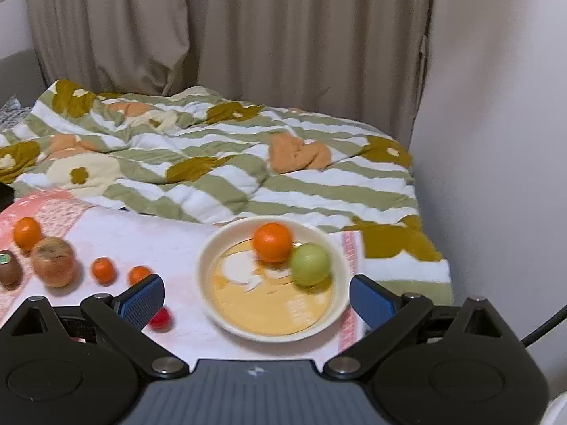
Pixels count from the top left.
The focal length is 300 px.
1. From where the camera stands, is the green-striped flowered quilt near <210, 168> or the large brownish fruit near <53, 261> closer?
The large brownish fruit
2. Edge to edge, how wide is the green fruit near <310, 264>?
5.4 centimetres
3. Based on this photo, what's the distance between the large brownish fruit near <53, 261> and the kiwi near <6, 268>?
10.9 centimetres
